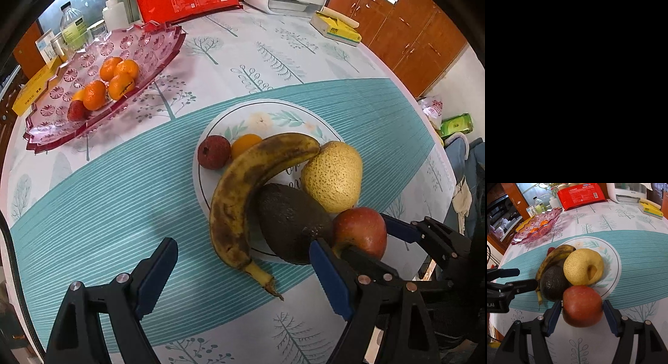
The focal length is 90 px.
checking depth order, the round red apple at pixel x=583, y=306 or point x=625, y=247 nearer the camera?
the round red apple at pixel x=583, y=306
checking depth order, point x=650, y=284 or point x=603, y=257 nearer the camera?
point x=650, y=284
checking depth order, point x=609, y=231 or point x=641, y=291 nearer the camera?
point x=641, y=291
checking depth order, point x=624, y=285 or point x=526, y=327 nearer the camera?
point x=526, y=327
